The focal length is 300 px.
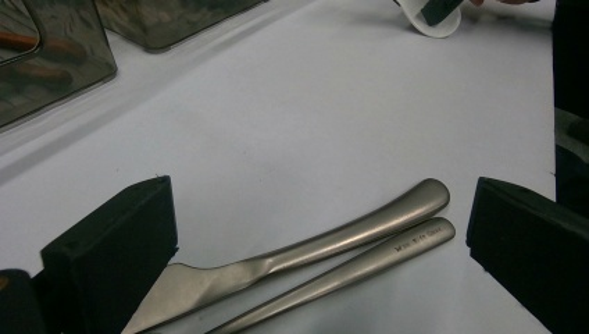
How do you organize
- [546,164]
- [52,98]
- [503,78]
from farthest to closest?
[503,78] → [546,164] → [52,98]

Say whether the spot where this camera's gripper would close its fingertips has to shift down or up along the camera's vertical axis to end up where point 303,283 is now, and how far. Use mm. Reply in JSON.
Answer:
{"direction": "down", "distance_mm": 41}

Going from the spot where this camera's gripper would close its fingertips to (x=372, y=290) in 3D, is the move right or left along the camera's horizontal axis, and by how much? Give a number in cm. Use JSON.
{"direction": "right", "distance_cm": 2.4}

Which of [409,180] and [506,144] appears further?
[506,144]

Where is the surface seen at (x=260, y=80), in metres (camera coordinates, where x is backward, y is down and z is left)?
(-0.213, -0.061, 0.024)

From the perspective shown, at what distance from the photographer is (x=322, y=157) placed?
0.173 metres

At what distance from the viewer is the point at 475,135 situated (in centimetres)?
20.5

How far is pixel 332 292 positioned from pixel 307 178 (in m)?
0.060

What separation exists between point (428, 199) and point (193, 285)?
0.394ft

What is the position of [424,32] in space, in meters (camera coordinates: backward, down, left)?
(-0.295, -0.132, -0.128)

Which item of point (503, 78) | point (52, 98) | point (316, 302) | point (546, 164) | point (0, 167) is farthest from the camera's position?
point (503, 78)

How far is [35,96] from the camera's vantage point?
15.8 centimetres

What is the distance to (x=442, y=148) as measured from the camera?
0.192m

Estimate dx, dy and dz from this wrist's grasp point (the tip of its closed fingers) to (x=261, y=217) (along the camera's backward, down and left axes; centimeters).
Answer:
(-3.0, 1.7, 2.5)

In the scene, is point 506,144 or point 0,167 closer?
point 0,167

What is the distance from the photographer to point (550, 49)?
12.49 inches

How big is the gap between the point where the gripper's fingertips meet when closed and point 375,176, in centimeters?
6.7

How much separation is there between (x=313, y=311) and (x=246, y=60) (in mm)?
178

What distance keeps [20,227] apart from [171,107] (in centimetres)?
9.3

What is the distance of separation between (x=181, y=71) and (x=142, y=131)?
6.0 centimetres

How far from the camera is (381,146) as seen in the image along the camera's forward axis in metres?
0.186

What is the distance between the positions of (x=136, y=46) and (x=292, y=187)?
6.36 inches

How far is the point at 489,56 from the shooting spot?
286 millimetres

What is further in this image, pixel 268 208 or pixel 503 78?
pixel 503 78

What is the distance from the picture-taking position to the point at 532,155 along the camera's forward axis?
0.659ft

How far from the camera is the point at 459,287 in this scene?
0.133 m

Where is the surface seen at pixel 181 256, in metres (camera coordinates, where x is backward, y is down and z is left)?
(-0.126, 0.038, 0.048)
